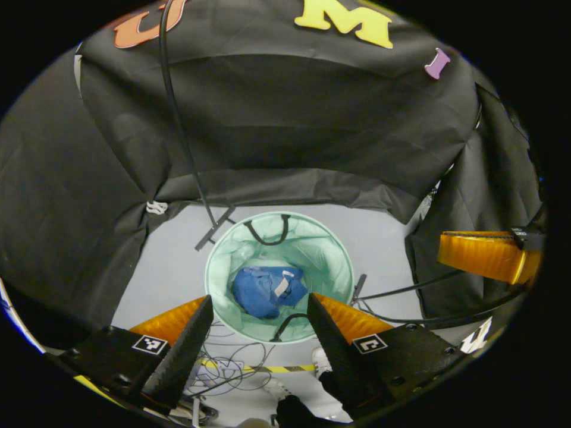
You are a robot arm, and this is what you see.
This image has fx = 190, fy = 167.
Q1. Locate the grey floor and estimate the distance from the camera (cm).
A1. (162, 267), 89 cm

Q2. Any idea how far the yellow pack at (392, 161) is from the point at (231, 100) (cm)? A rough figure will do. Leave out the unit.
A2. No yellow pack visible

